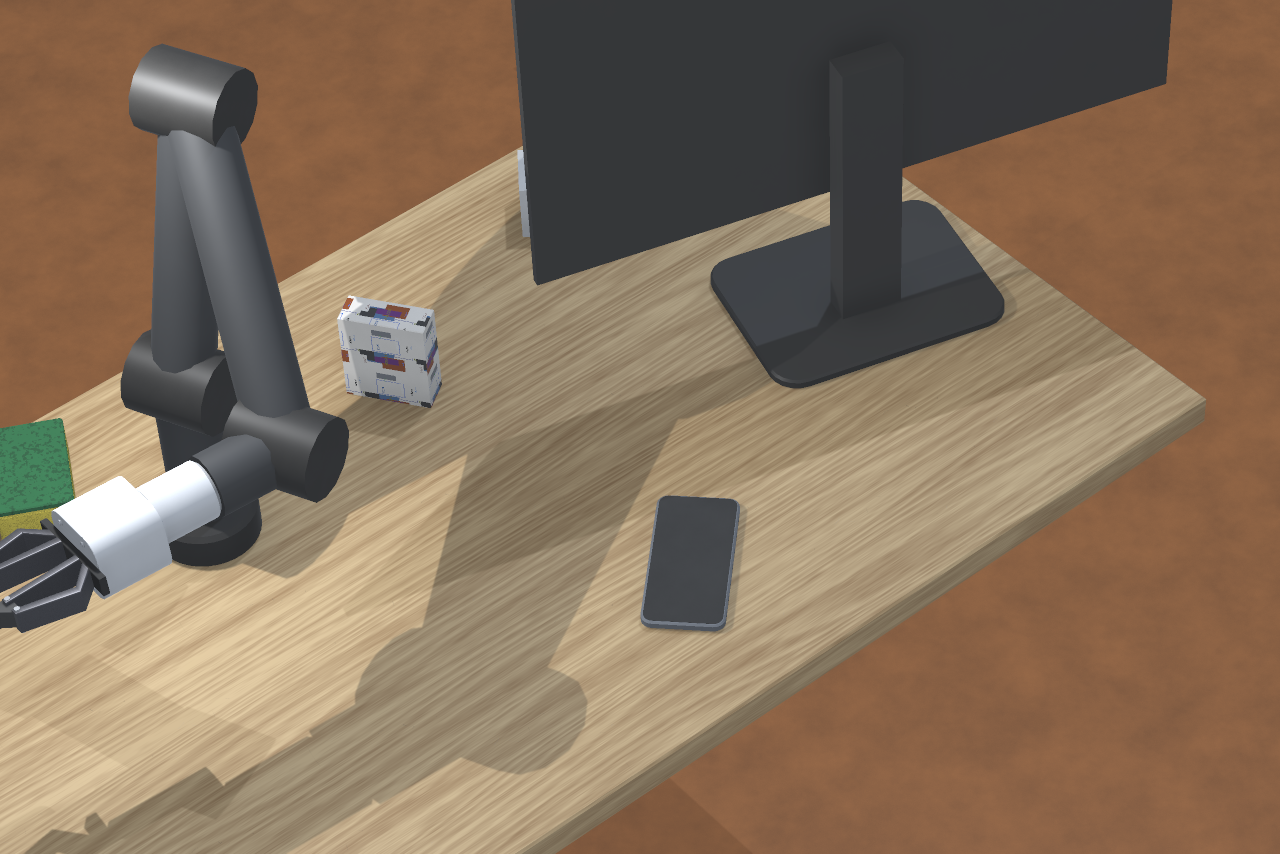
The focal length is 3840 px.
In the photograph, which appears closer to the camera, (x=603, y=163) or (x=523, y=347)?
(x=603, y=163)

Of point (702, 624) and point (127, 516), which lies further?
point (702, 624)

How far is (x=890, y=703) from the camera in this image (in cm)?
408.0

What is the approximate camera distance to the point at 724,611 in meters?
3.065

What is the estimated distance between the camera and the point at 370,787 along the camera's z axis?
2962 millimetres

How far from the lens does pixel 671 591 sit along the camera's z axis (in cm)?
308.2

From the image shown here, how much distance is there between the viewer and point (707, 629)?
10.033ft

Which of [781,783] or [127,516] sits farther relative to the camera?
[781,783]

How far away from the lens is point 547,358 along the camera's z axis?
3.288 m

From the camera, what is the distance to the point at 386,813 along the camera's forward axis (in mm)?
2943

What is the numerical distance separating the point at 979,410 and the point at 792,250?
246 millimetres

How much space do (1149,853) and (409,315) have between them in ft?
3.757

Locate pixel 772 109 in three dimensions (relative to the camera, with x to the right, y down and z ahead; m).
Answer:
(0.108, -0.259, 3.131)

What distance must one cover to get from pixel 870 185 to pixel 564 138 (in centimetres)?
29.0

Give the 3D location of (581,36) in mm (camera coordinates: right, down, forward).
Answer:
(-46, -305, 2994)

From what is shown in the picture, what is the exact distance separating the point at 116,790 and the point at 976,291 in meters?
0.871

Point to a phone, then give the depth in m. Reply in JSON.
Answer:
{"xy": [690, 563], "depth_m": 3.103}

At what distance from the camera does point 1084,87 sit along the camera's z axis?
326.4 centimetres
